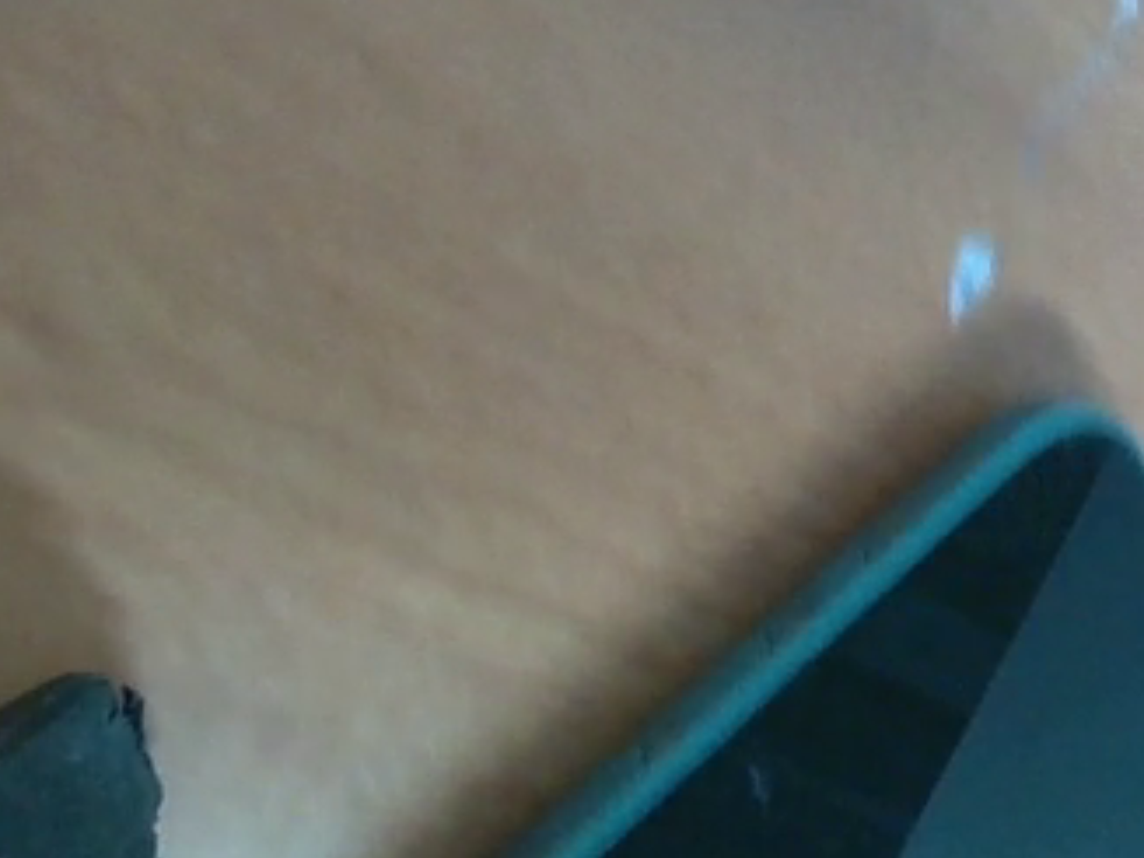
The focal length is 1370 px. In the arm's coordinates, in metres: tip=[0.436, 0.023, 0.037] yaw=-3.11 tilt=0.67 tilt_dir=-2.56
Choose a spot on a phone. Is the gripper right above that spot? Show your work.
Phone: at (942, 842)
Spot straight below the gripper: (598, 642)
Gap right in the picture: about 0.031 m
Gap up in the picture: about -0.024 m
Picture right, in the arm's axes = (cos(yaw), sin(yaw)) = (cos(-3.11), sin(-3.11)) = (-1.000, -0.032)
Picture up, in the arm's axes = (-sin(yaw), cos(yaw)) = (0.032, -1.000)
Move = gap right * picture right + gap up * picture up = 0.031 * (-1.000, -0.032) + (-0.024) * (0.032, -1.000) = (-0.032, 0.023) m
Goal = tip + move = (0.436, 0.023) + (-0.032, 0.023) = (0.404, 0.046) m
Length of the move = sqrt((-0.032)^2 + 0.023^2) = 0.039 m
Lined up (within 0.02 m)? 0.039 >= 0.02, so no
